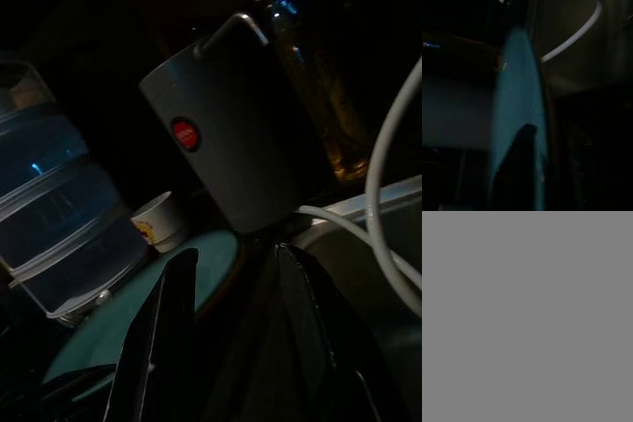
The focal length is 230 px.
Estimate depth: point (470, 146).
Around 15.5 inches

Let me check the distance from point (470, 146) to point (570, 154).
Around 13.2 inches

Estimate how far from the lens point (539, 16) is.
Around 18.2 inches

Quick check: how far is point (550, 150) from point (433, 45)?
Around 16.6 inches

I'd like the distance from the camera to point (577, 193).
Around 2.7 inches

